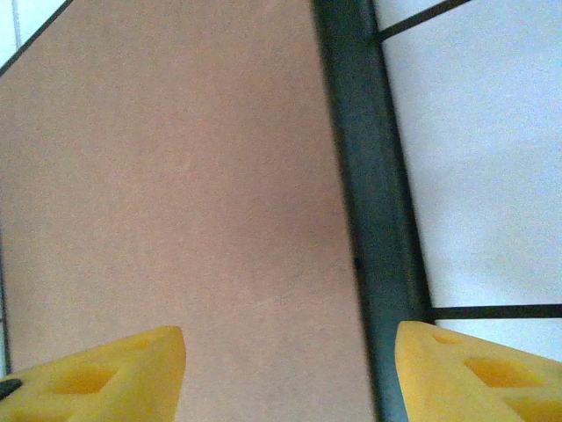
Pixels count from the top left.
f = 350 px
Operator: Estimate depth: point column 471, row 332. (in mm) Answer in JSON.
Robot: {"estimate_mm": 110}
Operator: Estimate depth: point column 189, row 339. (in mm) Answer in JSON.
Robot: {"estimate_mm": 182}
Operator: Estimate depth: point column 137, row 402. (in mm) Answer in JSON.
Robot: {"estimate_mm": 67}
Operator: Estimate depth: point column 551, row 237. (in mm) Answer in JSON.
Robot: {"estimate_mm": 99}
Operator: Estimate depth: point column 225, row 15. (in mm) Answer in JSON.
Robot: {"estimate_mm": 167}
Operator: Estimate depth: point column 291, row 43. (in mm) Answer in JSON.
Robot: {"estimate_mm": 146}
